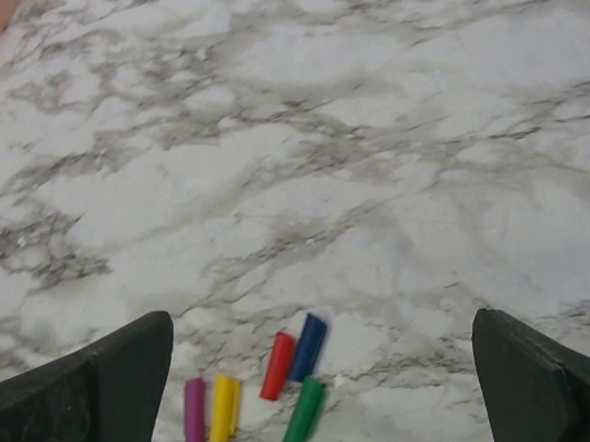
- Seen in this image, does the blue cap located at column 315, row 328 lie left or right of the gripper?
= left
- In a straight line, is the green cap located at column 307, row 410 more than 10 cm from where the gripper's fingertips are?
= yes
- If the robot moves its gripper to the left, does the gripper head toward the red cap located at column 284, row 341?
= yes
- Tell me if the green cap located at column 307, row 410 is up or down from the blue cap located at column 315, row 328 in this photo.
= down
